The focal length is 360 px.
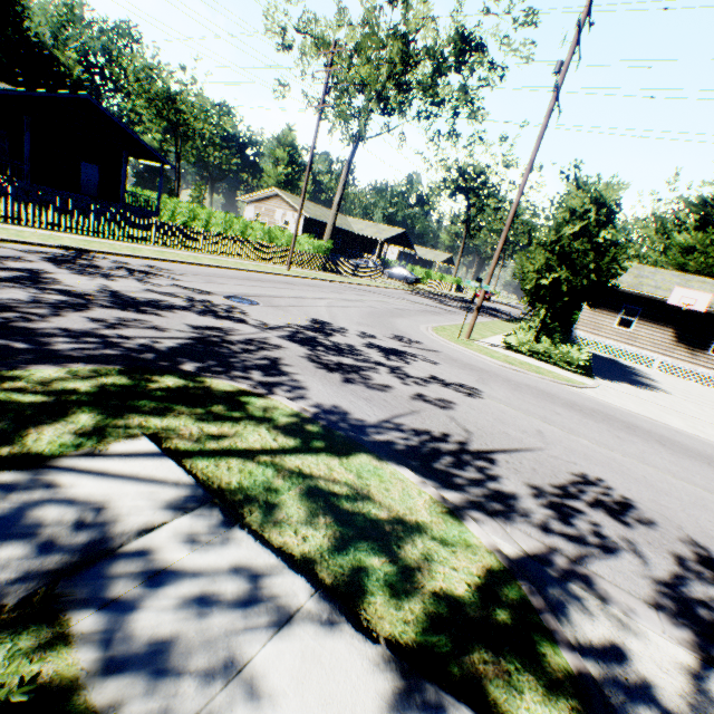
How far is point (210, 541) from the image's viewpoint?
8.66 ft

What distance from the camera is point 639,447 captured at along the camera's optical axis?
7570mm

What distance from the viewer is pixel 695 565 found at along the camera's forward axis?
13.4 feet

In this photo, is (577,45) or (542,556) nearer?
(542,556)

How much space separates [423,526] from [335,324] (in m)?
8.42

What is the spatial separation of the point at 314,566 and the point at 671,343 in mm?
28290

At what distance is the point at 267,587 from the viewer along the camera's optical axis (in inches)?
95.1

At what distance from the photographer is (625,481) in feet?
19.0

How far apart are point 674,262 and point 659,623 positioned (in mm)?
41724

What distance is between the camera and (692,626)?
3.19 metres

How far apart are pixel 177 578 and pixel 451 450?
12.6ft

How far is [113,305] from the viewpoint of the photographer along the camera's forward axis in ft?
24.2

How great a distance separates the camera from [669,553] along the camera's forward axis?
417 cm

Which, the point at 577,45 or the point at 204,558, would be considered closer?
the point at 204,558

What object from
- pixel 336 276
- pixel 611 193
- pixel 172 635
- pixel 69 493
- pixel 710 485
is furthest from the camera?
pixel 336 276

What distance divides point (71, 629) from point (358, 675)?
5.21ft

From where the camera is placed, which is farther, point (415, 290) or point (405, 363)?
point (415, 290)

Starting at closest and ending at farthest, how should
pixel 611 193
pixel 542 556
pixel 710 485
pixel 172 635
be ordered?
pixel 172 635
pixel 542 556
pixel 710 485
pixel 611 193

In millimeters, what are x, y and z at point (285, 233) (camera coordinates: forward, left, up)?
(28766, 5798, 9933)

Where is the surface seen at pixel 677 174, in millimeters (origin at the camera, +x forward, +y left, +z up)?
(43219, -38829, 22082)

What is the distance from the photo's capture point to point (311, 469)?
149 inches

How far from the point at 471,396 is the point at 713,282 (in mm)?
27797

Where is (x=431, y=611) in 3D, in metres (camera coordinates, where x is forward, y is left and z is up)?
(2.56, -0.53, -1.83)
